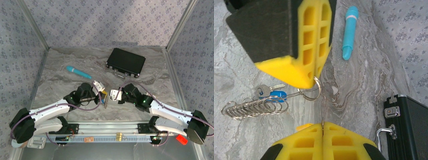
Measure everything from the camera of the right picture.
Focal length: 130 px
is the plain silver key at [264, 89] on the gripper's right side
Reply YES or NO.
NO
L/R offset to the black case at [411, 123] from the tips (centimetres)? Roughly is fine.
right by 21 centimetres
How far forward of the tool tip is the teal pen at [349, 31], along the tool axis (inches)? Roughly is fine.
14 inches
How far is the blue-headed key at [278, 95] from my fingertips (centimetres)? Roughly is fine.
15 centimetres
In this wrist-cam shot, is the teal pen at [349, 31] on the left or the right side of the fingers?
right
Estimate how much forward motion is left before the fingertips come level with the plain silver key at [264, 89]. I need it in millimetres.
129 millimetres
